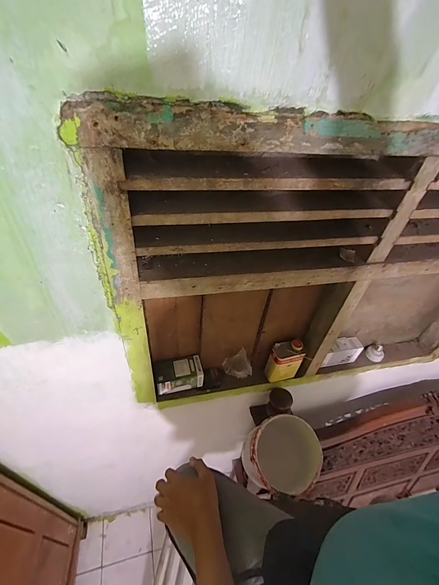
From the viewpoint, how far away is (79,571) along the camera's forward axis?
189.7 cm

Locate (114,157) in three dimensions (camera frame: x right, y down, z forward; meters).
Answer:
(-0.155, -0.200, 0.420)

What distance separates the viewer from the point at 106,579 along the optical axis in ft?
6.341

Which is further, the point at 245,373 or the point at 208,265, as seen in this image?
the point at 245,373

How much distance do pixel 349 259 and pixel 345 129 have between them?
0.330 meters

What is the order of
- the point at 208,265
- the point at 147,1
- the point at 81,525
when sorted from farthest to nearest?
the point at 81,525, the point at 208,265, the point at 147,1

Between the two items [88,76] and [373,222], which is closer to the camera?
[88,76]

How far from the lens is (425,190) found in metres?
0.593

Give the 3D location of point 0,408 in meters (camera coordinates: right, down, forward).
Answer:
(-0.653, 0.346, 0.846)

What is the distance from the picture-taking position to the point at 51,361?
0.711 meters

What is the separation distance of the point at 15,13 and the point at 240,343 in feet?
2.872

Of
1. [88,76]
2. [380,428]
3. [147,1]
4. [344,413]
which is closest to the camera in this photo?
[147,1]

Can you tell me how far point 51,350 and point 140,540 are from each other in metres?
2.104

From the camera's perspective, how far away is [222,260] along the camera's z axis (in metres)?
0.668

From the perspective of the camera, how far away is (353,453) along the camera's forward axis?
1439 millimetres

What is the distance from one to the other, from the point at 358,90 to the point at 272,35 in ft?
0.511

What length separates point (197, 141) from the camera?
430 mm

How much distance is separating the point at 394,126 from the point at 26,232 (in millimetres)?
641

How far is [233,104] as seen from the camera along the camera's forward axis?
1.334 feet

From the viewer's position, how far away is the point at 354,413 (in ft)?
5.404

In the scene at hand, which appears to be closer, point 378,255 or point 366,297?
point 378,255

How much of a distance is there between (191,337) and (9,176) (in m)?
0.665

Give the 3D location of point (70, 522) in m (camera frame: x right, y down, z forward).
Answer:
(-0.908, 1.408, 1.735)
